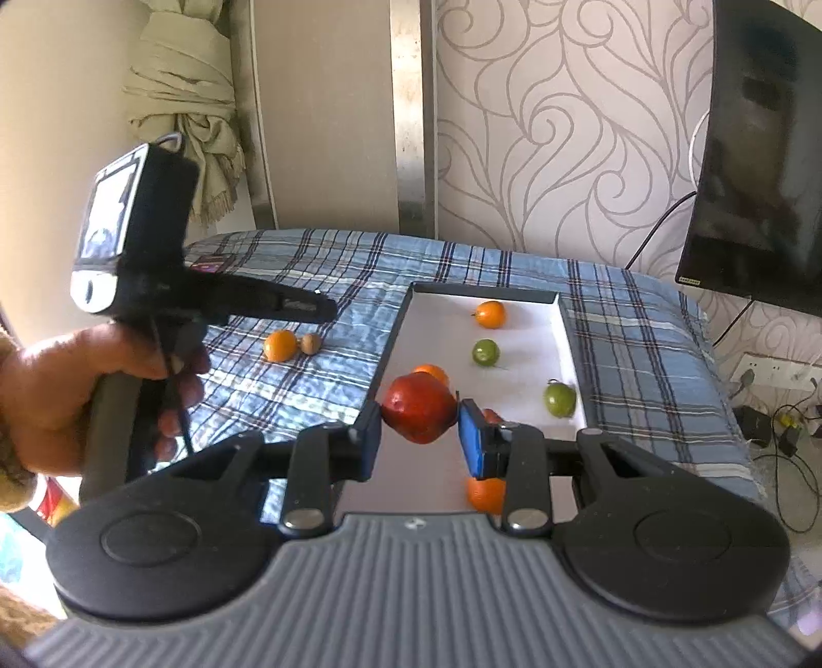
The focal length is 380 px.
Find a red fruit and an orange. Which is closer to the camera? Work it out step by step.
Red fruit: at (417, 407), depth ≈ 12.8 cm
Orange: at (281, 344), depth ≈ 37.9 cm
Depths: 12.8 < 37.9
Closer to the camera: red fruit
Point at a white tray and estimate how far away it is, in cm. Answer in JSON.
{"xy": [415, 479], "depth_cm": 26.7}
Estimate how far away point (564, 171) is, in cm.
59.1
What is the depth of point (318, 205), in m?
0.714
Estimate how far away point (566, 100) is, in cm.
52.0
